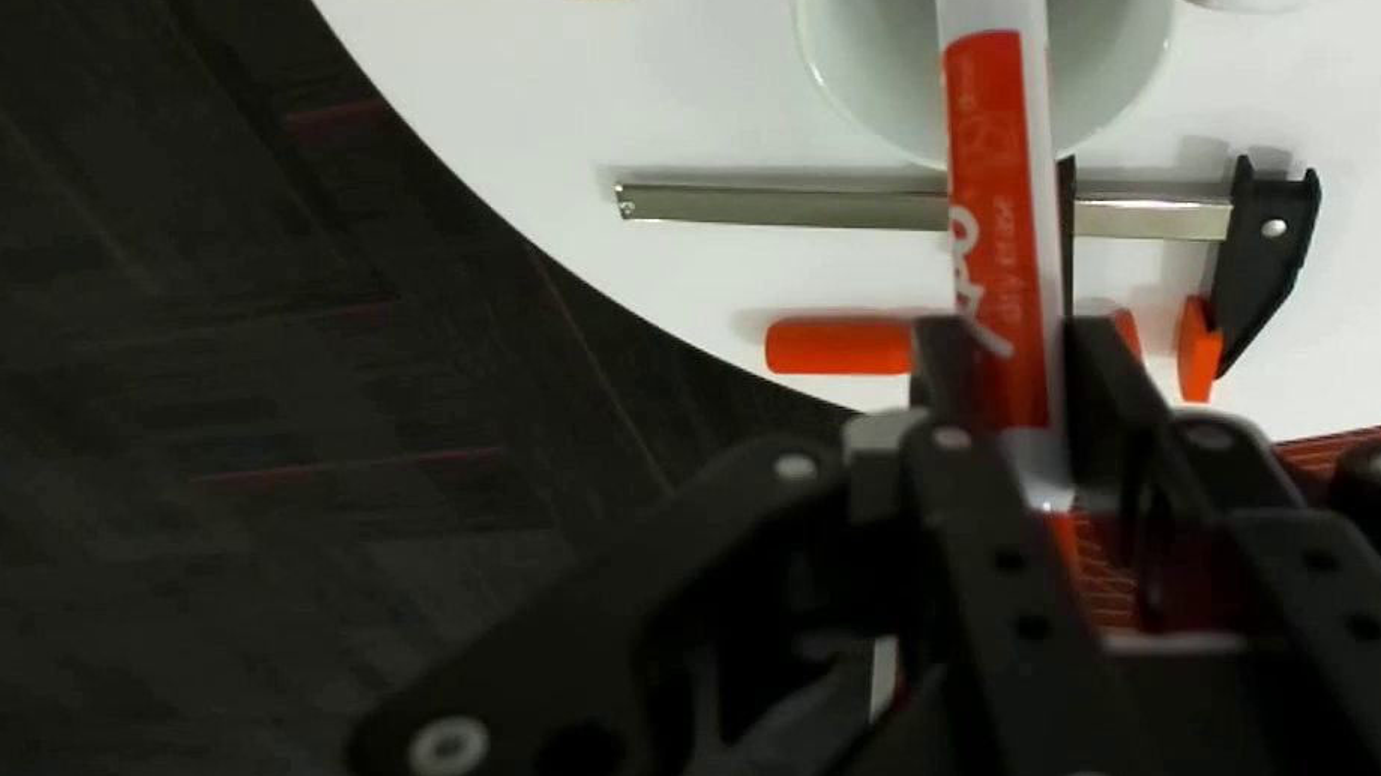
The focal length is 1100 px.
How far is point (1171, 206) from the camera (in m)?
0.39
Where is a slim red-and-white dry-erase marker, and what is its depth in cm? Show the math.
Location: (992, 9)
Endpoints: (950, 230), (1058, 224)
Size in the image = √((1058 - 950)² + (230 - 224)²) = 108 px
Actual size ≈ 1.6 cm
Distance from the camera = focal length × actual size / size in the image = 1100 × 1.6 / 108 = 16.3 cm
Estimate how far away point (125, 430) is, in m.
1.79
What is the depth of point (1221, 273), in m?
0.41
